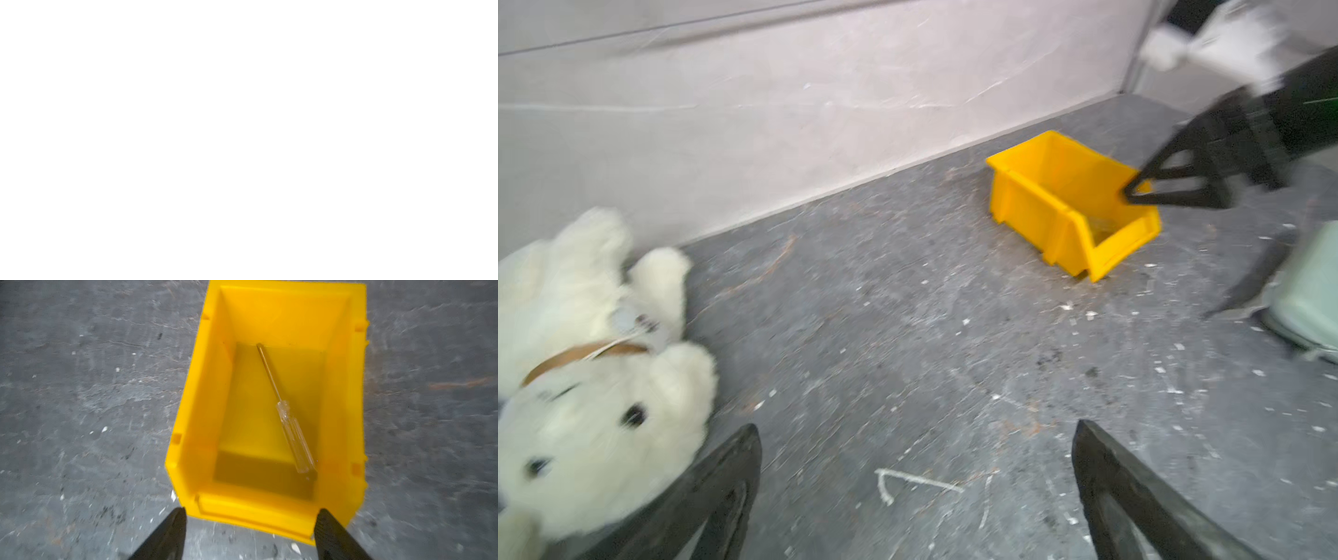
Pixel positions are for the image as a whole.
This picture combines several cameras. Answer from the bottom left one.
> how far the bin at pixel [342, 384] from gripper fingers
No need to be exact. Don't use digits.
four inches
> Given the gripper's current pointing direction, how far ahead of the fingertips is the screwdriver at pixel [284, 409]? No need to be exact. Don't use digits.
five inches
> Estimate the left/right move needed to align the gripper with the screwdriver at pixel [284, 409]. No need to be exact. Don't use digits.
right one inch
